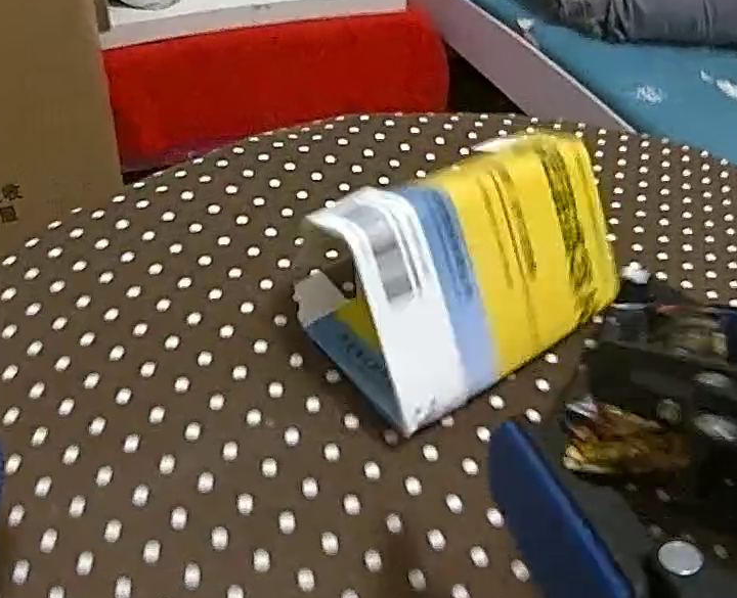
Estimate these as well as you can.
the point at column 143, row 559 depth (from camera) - 14 cm
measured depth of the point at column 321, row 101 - 134 cm
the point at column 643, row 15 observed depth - 107 cm
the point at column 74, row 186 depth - 86 cm
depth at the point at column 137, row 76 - 111 cm
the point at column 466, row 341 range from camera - 16 cm
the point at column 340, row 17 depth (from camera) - 125 cm
